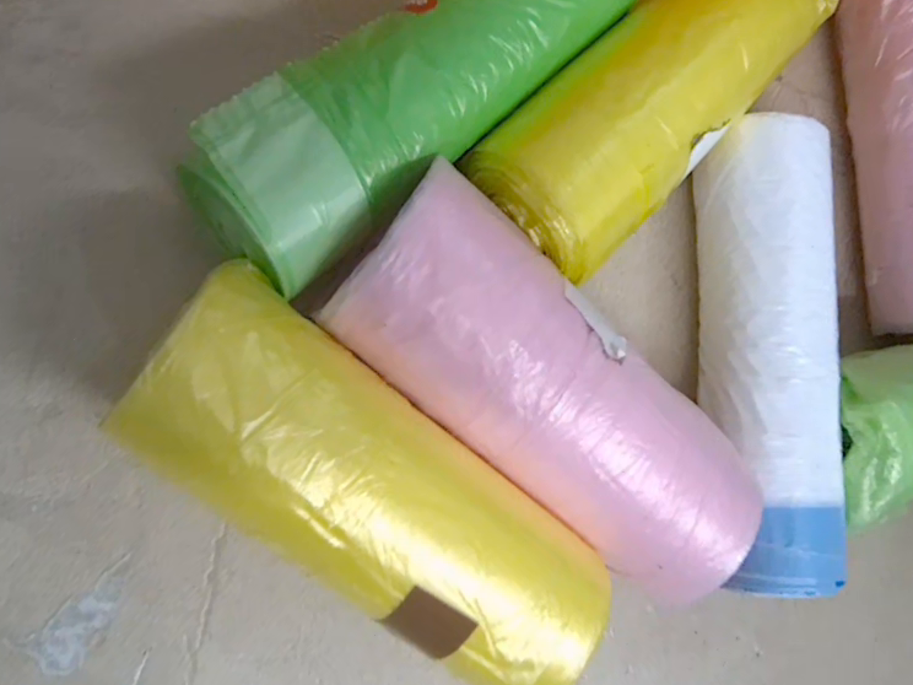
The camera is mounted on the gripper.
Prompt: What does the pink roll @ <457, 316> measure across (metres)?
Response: 0.044 metres.

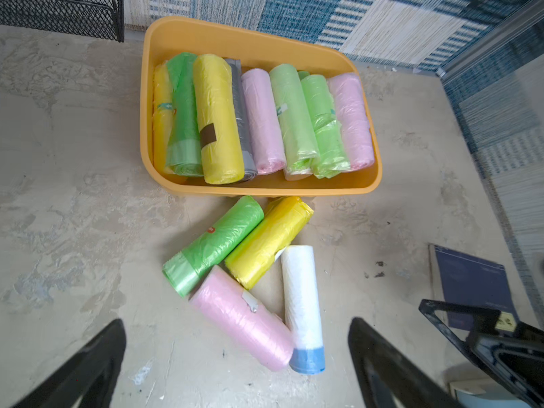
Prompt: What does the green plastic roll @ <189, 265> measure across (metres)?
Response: 0.039 metres.

